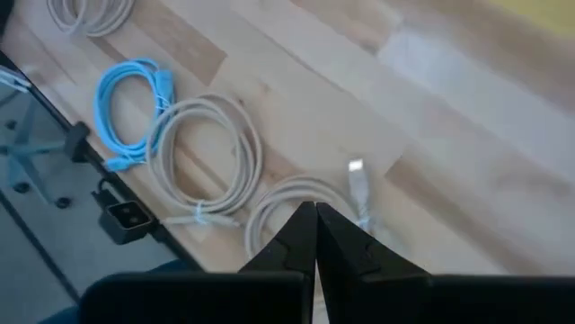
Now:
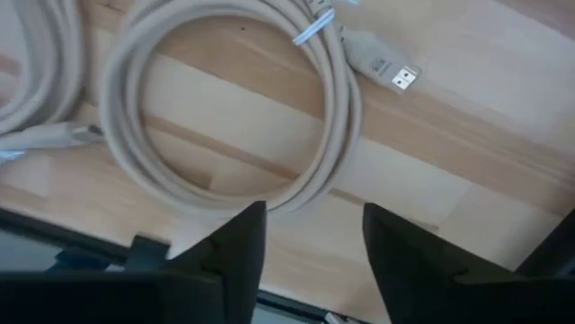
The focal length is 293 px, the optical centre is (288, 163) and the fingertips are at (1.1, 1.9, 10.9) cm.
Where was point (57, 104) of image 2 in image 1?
[232, 207]
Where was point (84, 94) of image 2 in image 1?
[243, 206]
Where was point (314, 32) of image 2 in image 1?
[358, 224]
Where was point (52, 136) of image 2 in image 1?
[224, 221]
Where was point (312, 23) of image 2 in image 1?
[358, 219]
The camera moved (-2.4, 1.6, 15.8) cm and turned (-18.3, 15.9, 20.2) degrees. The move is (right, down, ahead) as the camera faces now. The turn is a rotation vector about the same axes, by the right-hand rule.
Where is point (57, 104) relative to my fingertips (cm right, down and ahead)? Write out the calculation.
Match in image 1: (232, 207)
Lens distortion: small
Without the rotation = (232, 207) rotated by (18.3, -15.9, -20.2) degrees = (146, 147)
Shift in x = 146 - 57 = 89 px
Pixels from centre = 146 - 288 = -142 px
Depth = (focal length · move right - pixels from centre · move ahead) / shift = (293 · (-2.4) - (-142) · 15.8) / 89 = (-703.2 - (-2243.6)) / 89 = 1540.4 / 89 = 17.3 cm
Right of the camera ≈ -13.8 cm
Down from the camera ≈ -3.5 cm
Offset = (right, down, depth) - fingertips = (-13.8, -3.5, 17.3) - (1.1, 1.9, 10.9) = (-14.9, -5.4, 6.4) cm
Between the fingers? no
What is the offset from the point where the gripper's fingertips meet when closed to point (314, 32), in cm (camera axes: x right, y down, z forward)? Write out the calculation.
Match in image 1: (358, 224)
Lens distortion: small
Without the rotation = (358, 224) rotated by (18.3, -15.9, -20.2) degrees = (276, 117)
Shift in y = 117 - 32 = 85 px
Pixels from centre = 117 - 163 = -46 px
Depth = (focal length · move down - pixels from centre · move ahead) / shift = (293 · 1.6 - (-46) · 15.8) / 85 = (468.8 - (-726.8)) / 85 = 1195.6 / 85 = 14.1 cm
Right of the camera = (x - centre x) · depth / focal length = (314 - 288) · 14.1 / 293 = 1.3 cm
Down from the camera = (y - centre y) · depth / focal length = (32 - 163) · 14.1 / 293 = -6.3 cm
Offset = (right, down, depth) - fingertips = (1.3, -6.3, 14.1) - (1.1, 1.9, 10.9) = (0.2, -8.2, 3.2) cm
Between the fingers? no
